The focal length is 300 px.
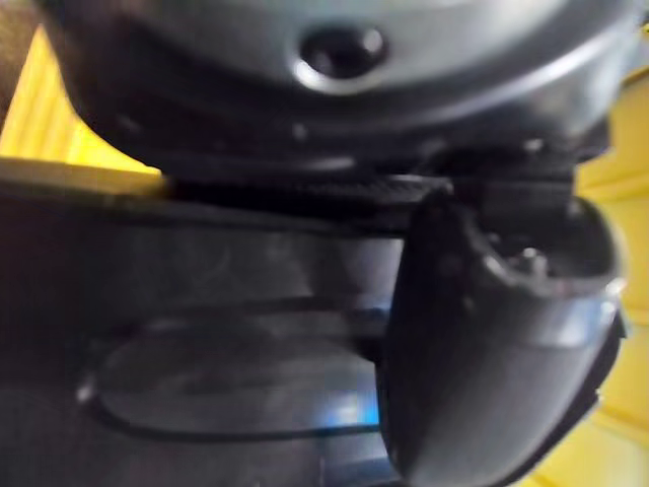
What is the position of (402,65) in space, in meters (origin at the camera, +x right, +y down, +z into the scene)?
(0.009, -0.029, 0.044)

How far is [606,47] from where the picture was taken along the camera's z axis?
1.65 inches

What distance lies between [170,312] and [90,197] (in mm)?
32

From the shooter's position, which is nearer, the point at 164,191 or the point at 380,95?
the point at 380,95

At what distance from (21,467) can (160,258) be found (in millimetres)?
78

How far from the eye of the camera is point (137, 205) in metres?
0.07

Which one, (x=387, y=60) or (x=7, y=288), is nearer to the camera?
(x=387, y=60)

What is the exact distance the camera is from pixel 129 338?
0.258 feet

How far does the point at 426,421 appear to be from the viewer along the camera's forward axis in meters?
0.07

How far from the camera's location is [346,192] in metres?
0.07

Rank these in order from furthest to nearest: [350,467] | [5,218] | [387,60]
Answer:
[350,467] > [5,218] > [387,60]

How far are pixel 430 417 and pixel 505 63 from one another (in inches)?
2.56

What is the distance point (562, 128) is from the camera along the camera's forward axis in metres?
0.05

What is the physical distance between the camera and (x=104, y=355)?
79 millimetres

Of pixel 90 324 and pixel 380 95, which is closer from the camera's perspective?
pixel 380 95

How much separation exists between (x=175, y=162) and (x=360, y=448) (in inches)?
4.10

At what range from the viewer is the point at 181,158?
5.6cm

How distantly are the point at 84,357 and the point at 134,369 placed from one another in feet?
0.04

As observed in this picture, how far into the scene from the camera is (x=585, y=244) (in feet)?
0.16

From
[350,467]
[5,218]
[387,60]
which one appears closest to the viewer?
[387,60]

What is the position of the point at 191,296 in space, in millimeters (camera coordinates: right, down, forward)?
(-38, 9, 77)

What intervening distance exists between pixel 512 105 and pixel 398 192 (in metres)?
0.03

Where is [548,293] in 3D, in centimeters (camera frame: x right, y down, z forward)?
(3.0, 0.5, 4.4)
